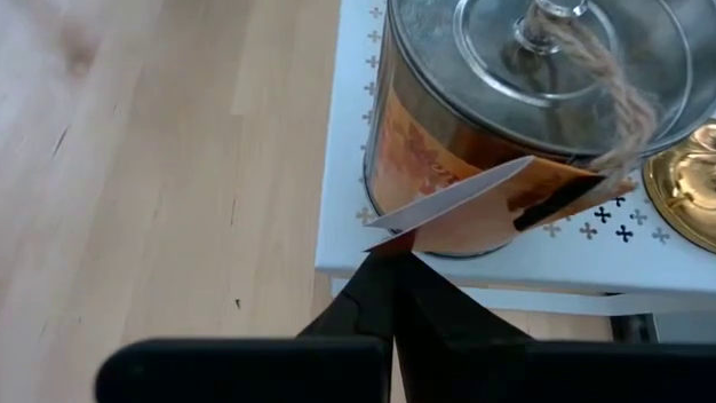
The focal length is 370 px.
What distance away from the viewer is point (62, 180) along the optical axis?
1.031 feet

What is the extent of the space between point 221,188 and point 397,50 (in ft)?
0.876

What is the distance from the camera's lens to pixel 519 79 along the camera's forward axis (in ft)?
0.255

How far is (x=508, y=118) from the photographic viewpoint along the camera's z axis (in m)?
0.075

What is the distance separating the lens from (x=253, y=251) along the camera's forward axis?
0.301 meters

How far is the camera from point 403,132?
9.7 cm

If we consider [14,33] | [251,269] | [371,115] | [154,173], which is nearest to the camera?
[371,115]

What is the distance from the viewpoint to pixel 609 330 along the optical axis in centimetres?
29.1

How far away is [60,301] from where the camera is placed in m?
0.282

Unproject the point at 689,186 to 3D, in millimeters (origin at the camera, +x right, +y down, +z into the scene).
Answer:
(139, -6, 154)

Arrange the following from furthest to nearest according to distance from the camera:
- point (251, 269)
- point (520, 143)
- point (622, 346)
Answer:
point (251, 269), point (520, 143), point (622, 346)

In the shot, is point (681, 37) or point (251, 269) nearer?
point (681, 37)

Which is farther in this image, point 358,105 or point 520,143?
point 358,105

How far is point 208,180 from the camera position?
1.049 ft

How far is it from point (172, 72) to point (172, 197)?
0.130 m

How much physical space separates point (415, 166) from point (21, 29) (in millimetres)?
467

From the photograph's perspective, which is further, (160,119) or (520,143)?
(160,119)

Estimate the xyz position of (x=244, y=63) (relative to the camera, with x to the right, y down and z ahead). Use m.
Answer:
(-0.112, -0.135, 0.362)

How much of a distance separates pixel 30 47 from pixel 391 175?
1.418ft

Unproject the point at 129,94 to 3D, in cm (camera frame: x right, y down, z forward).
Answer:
(-21.4, -10.1, 34.5)

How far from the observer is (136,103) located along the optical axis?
0.342 m

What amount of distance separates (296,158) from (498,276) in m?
0.224

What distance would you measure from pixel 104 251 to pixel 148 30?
226mm
